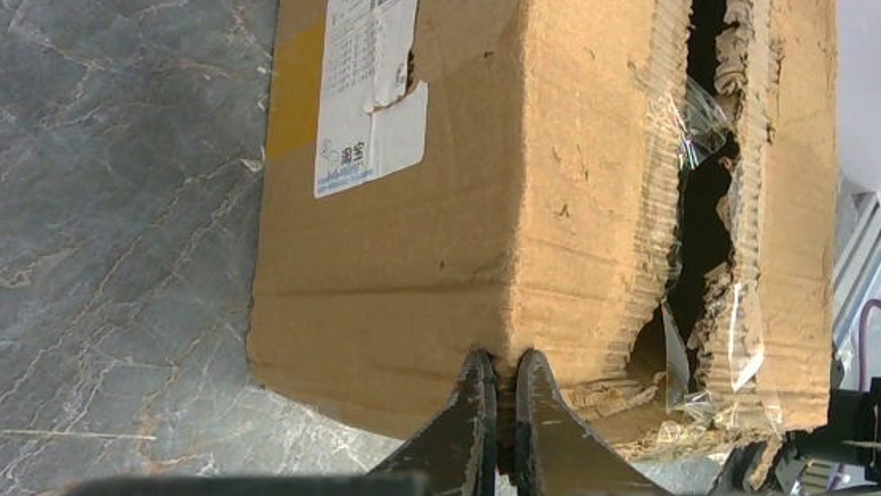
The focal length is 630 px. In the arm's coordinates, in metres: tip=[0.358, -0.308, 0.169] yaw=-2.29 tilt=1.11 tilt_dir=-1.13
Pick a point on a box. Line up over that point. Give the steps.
Box: at (471, 191)
Where the gripper would land: (286, 361)
Offset right in the picture ≈ -0.013 m (as if seen from straight overhead; perspective puts the point's pixel right of the landing spot)
Offset up in the picture ≈ 0.041 m
Picture right, in the arm's axes = (cos(yaw), sin(yaw)) = (cos(-2.29), sin(-2.29)) = (-0.659, -0.752)
Picture up, in the arm's axes = (-sin(yaw), cos(yaw)) = (0.752, -0.659)
Move = offset right × picture right + offset up × picture up = -0.013 × (-0.659, -0.752) + 0.041 × (0.752, -0.659) = (0.039, -0.017) m
Target = tip + move = (0.358, -0.308) + (0.039, -0.017) = (0.397, -0.325) m
Length of the move = √(0.039² + (-0.017)²) = 0.043 m
Already lined up (within 0.02 m)? 0.043 ≥ 0.02, so no
